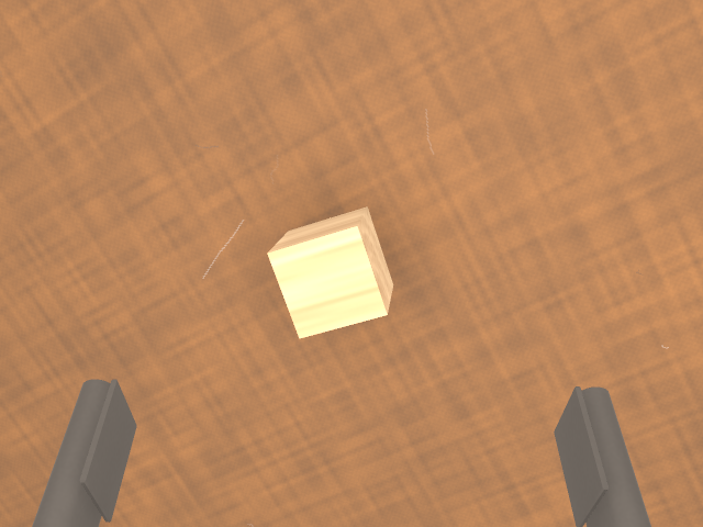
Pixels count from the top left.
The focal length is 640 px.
The block @ (333, 273) appears at a camera distance of 22.1 cm.
Measured in 3D, the distance from point (534, 35) to the block @ (333, 273) is 10.8 cm.
From the viewpoint of this photo, point (313, 100) is 23.8 cm away.
Point (534, 253) is at a depth of 24.3 cm.
